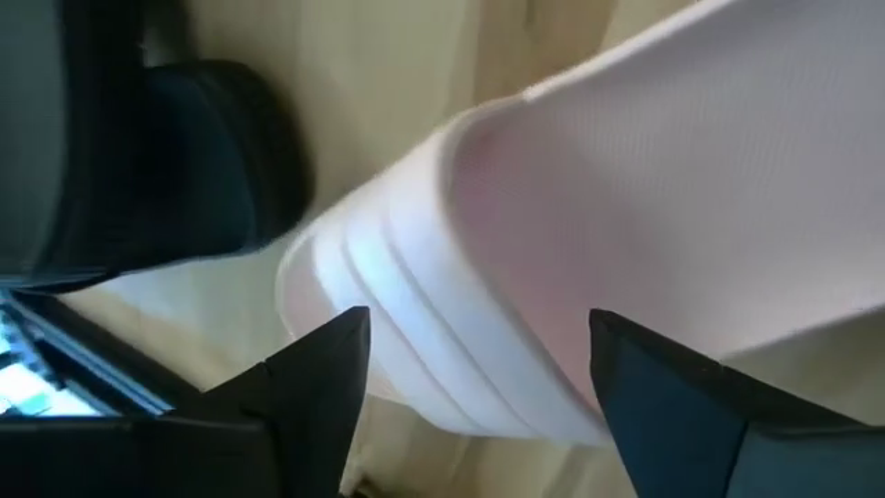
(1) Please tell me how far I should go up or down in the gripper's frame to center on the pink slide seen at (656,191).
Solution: The up/down offset of the pink slide seen at (656,191) from the tool axis, in the gripper frame, is 2.6 cm up.
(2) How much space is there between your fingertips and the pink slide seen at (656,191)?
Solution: The pink slide seen at (656,191) is 7.4 cm away.
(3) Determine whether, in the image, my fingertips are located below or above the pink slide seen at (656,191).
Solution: In the image, the fingertips are below the pink slide seen at (656,191).
